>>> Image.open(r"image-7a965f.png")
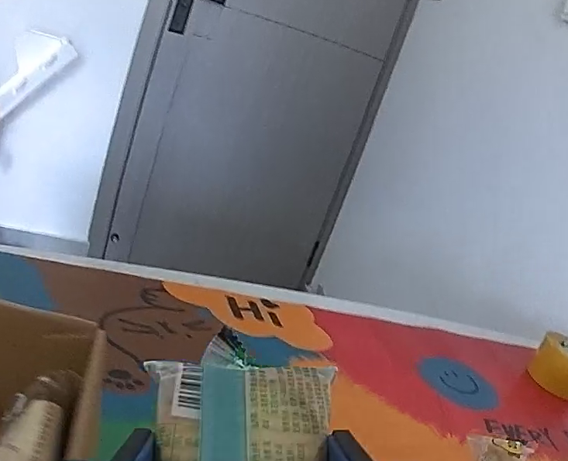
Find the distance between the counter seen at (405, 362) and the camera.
The depth is 0.53 m.
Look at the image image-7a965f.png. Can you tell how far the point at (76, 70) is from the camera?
Looks like 1.64 m.
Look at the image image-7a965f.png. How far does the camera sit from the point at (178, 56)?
1.72 m or so.
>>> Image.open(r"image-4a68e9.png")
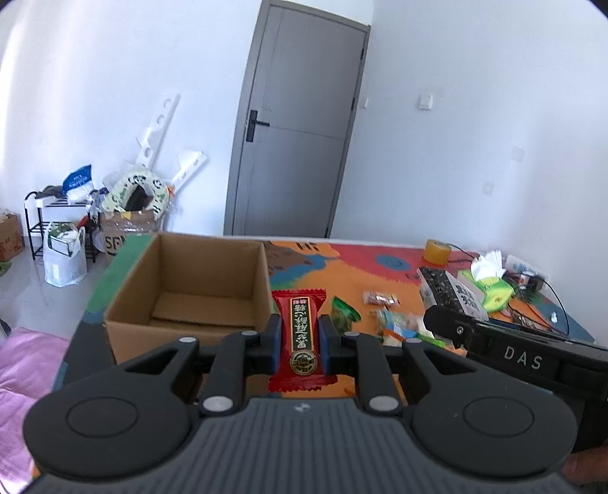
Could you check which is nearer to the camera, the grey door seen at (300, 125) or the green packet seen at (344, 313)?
The green packet is in front.
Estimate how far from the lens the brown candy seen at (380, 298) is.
Its depth is about 0.47 m.
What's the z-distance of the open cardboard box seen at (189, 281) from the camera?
0.38 m from the camera.
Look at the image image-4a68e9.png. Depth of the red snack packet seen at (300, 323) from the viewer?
The depth is 0.14 m.
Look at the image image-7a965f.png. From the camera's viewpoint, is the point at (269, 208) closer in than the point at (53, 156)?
no
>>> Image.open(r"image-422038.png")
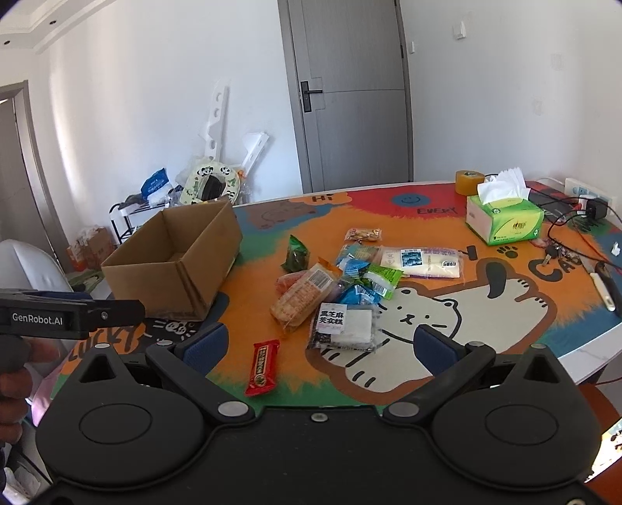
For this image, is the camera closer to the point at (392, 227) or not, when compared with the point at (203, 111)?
yes
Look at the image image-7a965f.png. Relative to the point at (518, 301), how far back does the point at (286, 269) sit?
Estimated 0.95 m.
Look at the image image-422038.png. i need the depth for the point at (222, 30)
1.42 m or so.
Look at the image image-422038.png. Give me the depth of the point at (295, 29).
1.47 m.
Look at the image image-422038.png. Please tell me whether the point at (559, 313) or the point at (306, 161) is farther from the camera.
I think the point at (306, 161).
